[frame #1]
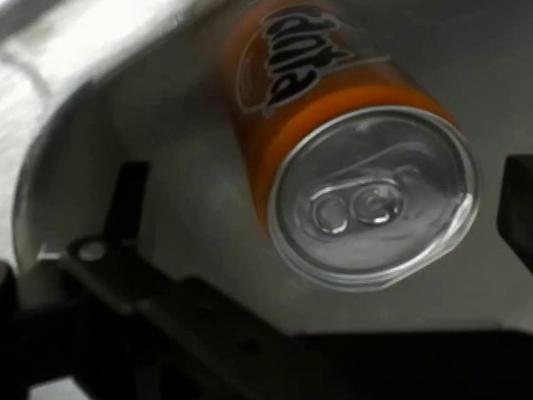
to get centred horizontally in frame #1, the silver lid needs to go left.
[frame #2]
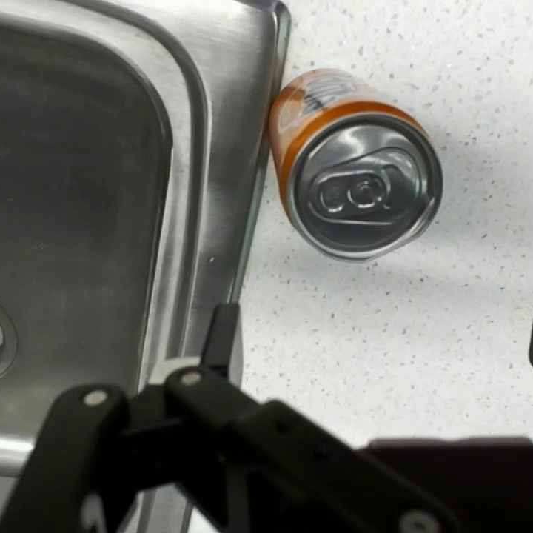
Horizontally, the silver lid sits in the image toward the right.
